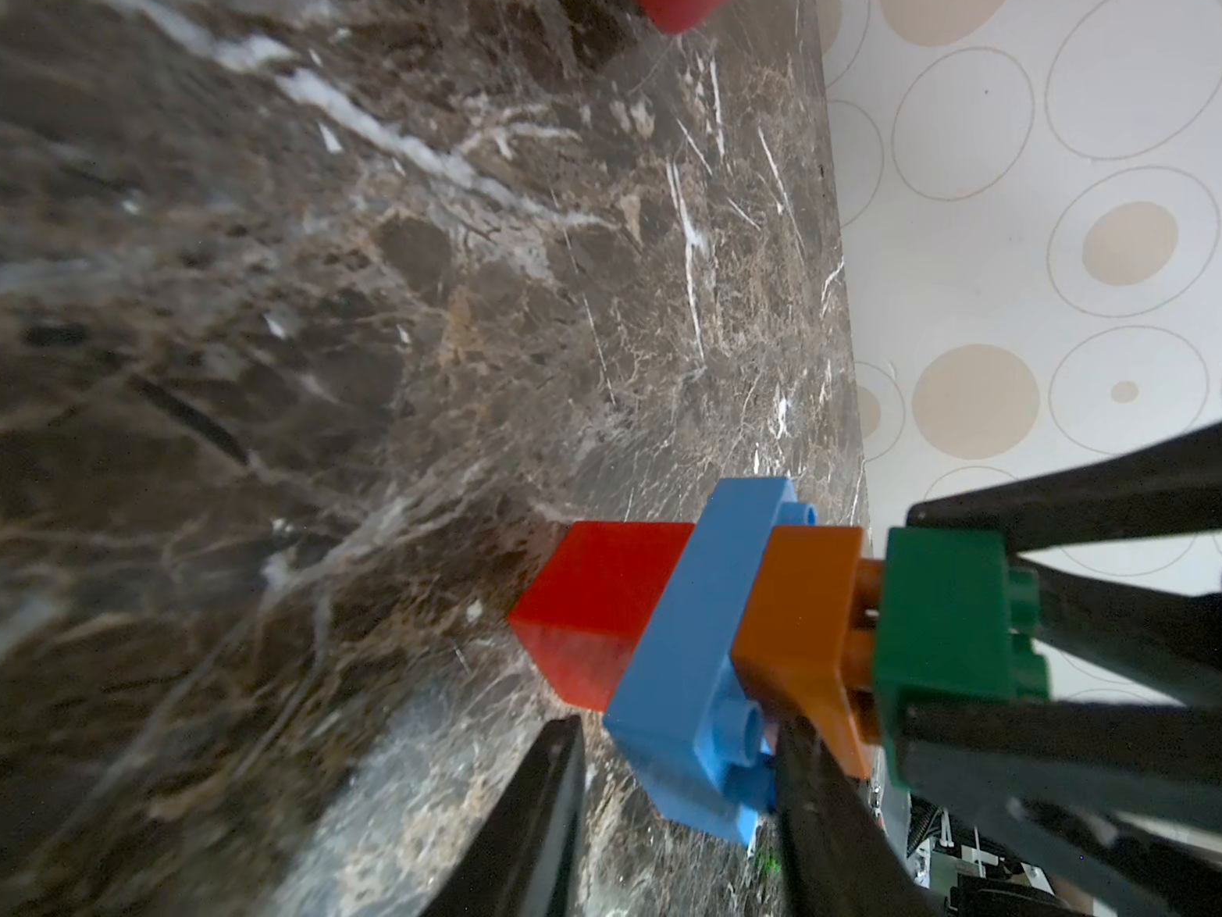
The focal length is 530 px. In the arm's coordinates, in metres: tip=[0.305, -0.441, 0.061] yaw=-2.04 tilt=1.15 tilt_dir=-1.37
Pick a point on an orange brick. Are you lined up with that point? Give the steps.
Orange brick: at (805, 620)
Going straight down, the gripper lands at: (674, 745)
Gap right in the picture ≈ 0.007 m
Gap up in the picture ≈ 0.022 m
Picture right, in the arm's axes = (cos(yaw), sin(yaw)) = (cos(-2.04), sin(-2.04)) = (-0.452, -0.892)
Picture up, in the arm's axes = (-sin(yaw), cos(yaw)) = (0.892, -0.452)
Move = gap right × picture right + gap up × picture up = 0.007 × (-0.452, -0.892) + 0.022 × (0.892, -0.452) = (0.016, -0.016) m
Target = tip + move = (0.305, -0.441) + (0.016, -0.016) = (0.321, -0.457) m
Length of the move = √(0.016² + (-0.016)²) = 0.023 m
Lined up (within 0.02 m)? 0.023 ≥ 0.02, so no
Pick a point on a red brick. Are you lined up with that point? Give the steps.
Red brick: at (598, 605)
Going straight down, the gripper lands at: (674, 745)
Gap right in the picture ≈ 0.007 m (measured in the arm's xy plane; from this camera angle, the point appears left of the landing spot)
Gap up in the picture ≈ 0.021 m
Picture right, in the arm's axes = (cos(yaw), sin(yaw)) = (cos(-2.04), sin(-2.04)) = (-0.452, -0.892)
Picture up, in the arm's axes = (-sin(yaw), cos(yaw)) = (0.892, -0.452)
Move = gap right × picture right + gap up × picture up = 0.007 × (-0.452, -0.892) + 0.021 × (0.892, -0.452) = (0.016, -0.016) m
Target = tip + move = (0.305, -0.441) + (0.016, -0.016) = (0.321, -0.457) m
Length of the move = √(0.016² + (-0.016)²) = 0.023 m
Lined up (within 0.02 m)? 0.023 ≥ 0.02, so no
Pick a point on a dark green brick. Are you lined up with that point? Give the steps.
Dark green brick: at (945, 620)
Going straight down, the gripper lands at: (674, 745)
Gap right in the picture ≈ 0.008 m
Gap up in the picture ≈ 0.023 m
Picture right, in the arm's axes = (cos(yaw), sin(yaw)) = (cos(-2.04), sin(-2.04)) = (-0.452, -0.892)
Picture up, in the arm's axes = (-sin(yaw), cos(yaw)) = (0.892, -0.452)
Move = gap right × picture right + gap up × picture up = 0.008 × (-0.452, -0.892) + 0.023 × (0.892, -0.452) = (0.017, -0.018) m
Target = tip + move = (0.305, -0.441) + (0.017, -0.018) = (0.322, -0.459) m
Length of the move = √(0.017² + (-0.018)²) = 0.025 m
Lined up (within 0.02 m)? 0.025 ≥ 0.02, so no
